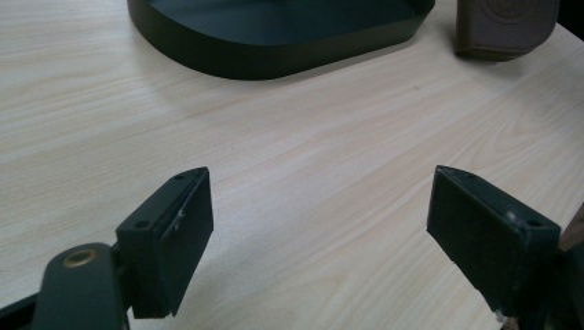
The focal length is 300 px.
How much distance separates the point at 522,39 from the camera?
28.7 cm

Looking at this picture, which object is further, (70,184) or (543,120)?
(543,120)

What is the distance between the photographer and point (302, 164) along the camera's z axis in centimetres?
18.1

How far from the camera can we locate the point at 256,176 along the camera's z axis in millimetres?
168

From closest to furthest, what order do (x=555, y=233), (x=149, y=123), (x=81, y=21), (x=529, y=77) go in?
(x=555, y=233) → (x=149, y=123) → (x=81, y=21) → (x=529, y=77)

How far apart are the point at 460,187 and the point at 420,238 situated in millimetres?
108

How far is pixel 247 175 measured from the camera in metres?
0.17

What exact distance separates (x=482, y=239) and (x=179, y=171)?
137 millimetres

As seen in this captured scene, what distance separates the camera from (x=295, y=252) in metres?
0.15

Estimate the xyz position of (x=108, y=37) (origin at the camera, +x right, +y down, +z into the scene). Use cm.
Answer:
(-11.8, -8.2, 19.0)

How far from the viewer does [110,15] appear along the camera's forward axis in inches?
7.90

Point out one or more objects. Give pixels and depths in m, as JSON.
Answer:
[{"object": "pouch", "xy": [507, 26], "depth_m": 0.286}]

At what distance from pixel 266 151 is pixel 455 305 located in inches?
5.27

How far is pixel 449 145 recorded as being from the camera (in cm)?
22.8

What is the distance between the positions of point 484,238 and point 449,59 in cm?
28.3

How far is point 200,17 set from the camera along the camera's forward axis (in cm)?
22.5

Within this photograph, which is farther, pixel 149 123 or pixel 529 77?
pixel 529 77

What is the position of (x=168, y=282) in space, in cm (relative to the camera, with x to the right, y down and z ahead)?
(-2.8, 2.7, 6.8)
